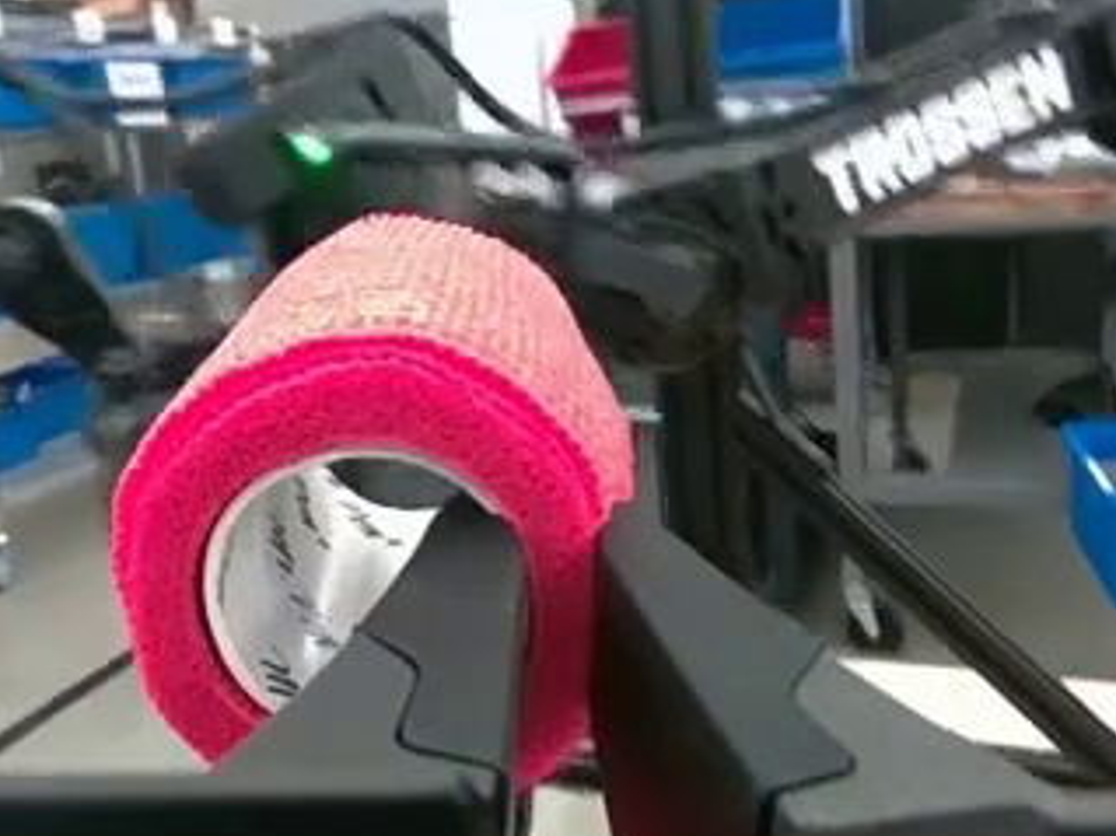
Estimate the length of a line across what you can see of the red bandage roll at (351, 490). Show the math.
Real span ≈ 4.2 cm
Edge pixels: (123, 473), (608, 511)
Span in pixels = sqrt((608 - 123)^2 + (511 - 473)^2) = 486 px
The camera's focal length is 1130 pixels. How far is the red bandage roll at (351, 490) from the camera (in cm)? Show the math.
Depth = focal length * real span / span in pixels = 1130 * 4.2 / 486 = 9.8 cm
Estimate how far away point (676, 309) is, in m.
0.326
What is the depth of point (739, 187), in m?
0.339
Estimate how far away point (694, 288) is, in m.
0.324
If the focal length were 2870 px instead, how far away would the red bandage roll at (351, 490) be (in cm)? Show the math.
Depth = focal length * real span / span in pixels = 2870 * 4.2 / 486 = 24.8 cm
